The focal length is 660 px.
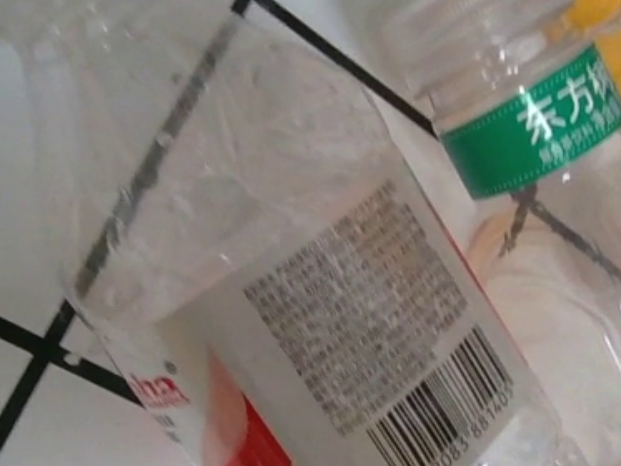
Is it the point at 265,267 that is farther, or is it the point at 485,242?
the point at 485,242

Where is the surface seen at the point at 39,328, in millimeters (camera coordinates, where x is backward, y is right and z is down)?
(-136, -58, 20)

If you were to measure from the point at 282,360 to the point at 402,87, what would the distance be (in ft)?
0.370

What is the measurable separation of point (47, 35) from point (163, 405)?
0.290 ft

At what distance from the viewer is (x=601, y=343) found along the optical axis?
20.9 centimetres

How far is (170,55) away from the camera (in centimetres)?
15.8

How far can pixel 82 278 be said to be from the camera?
14.1 cm

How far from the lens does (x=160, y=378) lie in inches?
3.98

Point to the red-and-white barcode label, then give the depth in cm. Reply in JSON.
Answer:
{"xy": [303, 347], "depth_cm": 9.5}

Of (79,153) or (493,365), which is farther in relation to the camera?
(79,153)

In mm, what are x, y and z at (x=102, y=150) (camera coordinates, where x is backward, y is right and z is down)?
(-147, -46, -18)

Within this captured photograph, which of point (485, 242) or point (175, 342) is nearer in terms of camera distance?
point (175, 342)

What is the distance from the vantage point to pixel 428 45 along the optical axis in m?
0.150

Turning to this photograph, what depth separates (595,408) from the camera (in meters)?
0.204

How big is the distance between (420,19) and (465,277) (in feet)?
0.213

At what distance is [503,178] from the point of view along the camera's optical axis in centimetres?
15.1

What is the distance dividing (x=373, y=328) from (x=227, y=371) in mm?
23

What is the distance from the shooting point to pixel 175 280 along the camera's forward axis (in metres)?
0.096

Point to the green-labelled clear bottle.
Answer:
(538,120)
